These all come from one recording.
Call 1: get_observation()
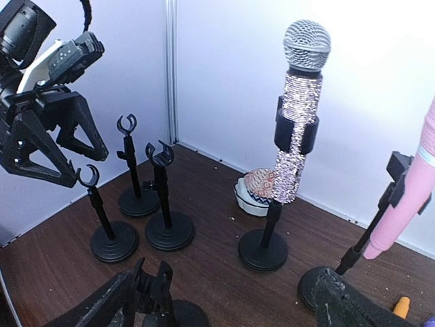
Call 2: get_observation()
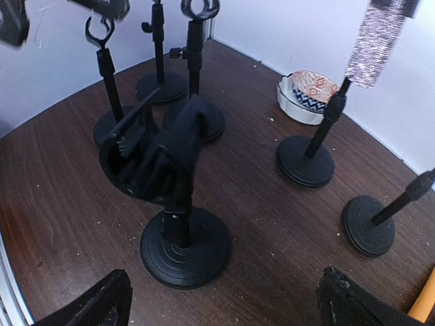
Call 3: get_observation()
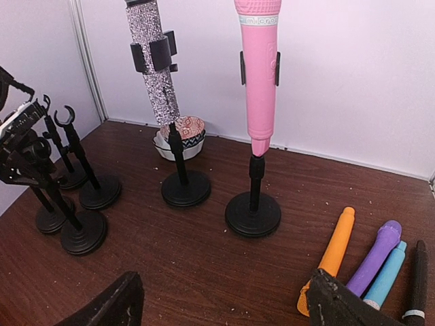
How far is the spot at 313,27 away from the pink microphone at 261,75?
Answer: Approximately 34.2 cm.
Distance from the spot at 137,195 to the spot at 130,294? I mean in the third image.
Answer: approx 44.3 cm
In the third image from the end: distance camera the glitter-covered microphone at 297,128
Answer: Its depth is about 24.4 cm.
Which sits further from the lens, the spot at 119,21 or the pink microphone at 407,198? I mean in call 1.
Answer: It's the spot at 119,21.
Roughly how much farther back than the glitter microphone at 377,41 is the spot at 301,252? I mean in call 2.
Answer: by 13.1 cm
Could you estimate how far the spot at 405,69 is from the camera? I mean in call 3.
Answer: Close to 38.1 cm.
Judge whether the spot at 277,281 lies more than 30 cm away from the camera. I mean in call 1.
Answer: yes
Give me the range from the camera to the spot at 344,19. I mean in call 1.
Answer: The spot at 344,19 sits about 38.3 cm away.
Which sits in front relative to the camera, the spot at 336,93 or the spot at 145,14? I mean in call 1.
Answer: The spot at 336,93.
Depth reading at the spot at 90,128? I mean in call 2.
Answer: The depth is 39.0 cm.
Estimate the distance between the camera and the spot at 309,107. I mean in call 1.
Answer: The camera is 23.0 cm from the spot at 309,107.
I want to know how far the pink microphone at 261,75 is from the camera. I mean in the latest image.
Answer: That's 20.8 cm.
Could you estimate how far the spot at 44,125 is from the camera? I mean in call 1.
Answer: The depth is 20.0 cm.
